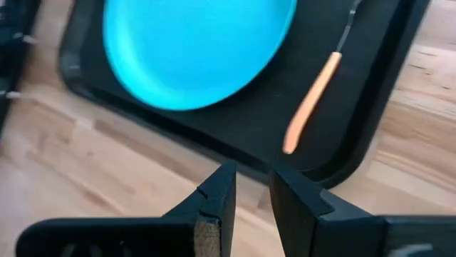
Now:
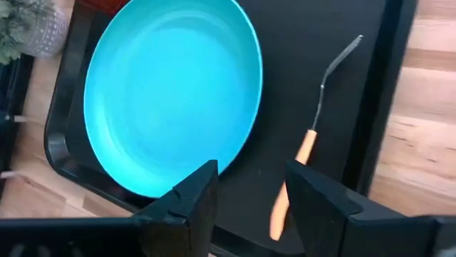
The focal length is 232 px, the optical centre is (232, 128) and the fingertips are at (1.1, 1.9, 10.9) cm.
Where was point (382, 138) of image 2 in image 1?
[400, 67]
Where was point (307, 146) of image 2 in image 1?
[330, 69]
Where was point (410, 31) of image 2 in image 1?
out of view
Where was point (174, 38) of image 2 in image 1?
out of view
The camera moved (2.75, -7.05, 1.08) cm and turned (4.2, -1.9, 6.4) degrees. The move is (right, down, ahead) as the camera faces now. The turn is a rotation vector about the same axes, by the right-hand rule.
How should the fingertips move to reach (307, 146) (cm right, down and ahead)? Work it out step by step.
In image 1: (330, 69)
Lens distortion: small
With the camera's turn undone = (330, 69) rotated by (-4.2, 1.9, -6.4) degrees = (331, 75)
Shift in y = 75 − 146 = -71 px
Pixels from centre = 75 − 128 = -53 px
Depth = (focal length × move down − pixels from centre × move ahead) ÷ shift = (232 × (-7.05) − (-53) × 1.08) ÷ (-71) = (-1635.6 − (-57.24)) ÷ (-71) = -1578.36 ÷ (-71) = 22.2 cm
Right of the camera = (x − centre x) × depth ÷ focal length = (307 − 232) × 22.2 ÷ 232 = 7.2 cm
Down from the camera = (y − centre y) × depth ÷ focal length = (146 − 128) × 22.2 ÷ 232 = 1.7 cm
From the fingertips = (right, down, depth) − fingertips = (7.2, 1.7, 22.2) − (1.1, 1.9, 10.9) = (6.1, -0.2, 11.3) cm
Would the fingertips close on that exact spot? no
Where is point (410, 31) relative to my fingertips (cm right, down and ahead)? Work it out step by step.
In image 1: out of view, so can't triangulate
Depth by eye ≈ 19.0 cm
Right of the camera ≈ 14.8 cm
Down from the camera ≈ -8.0 cm
From the fingertips = (right, down, depth) − fingertips = (14.8, -8.0, 19.0) − (1.1, 1.9, 10.9) = (13.7, -9.9, 8.1) cm
Would the fingertips close on that exact spot? no
